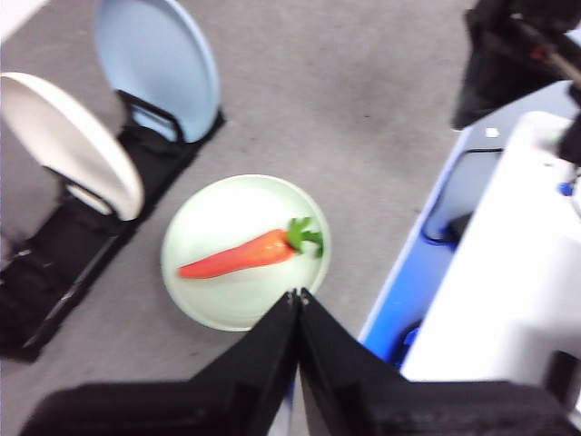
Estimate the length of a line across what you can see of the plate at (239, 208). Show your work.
True size: about 20.5 cm
Edge pixels: (168, 291), (318, 207)
Size in pixels = sqrt((318 - 168)^2 + (291 - 207)^2) = 172 px
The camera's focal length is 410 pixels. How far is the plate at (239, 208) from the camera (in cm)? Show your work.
Distance from the camera = focal length * true size / size in pixels = 410 * 20.5 / 172 = 48.9 cm
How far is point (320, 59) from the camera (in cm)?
64.1
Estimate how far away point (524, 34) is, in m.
0.28
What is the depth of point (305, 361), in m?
0.11
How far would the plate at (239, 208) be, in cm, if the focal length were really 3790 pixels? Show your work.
Distance from the camera = focal length * true size / size in pixels = 3790 * 20.5 / 172 = 451.7 cm
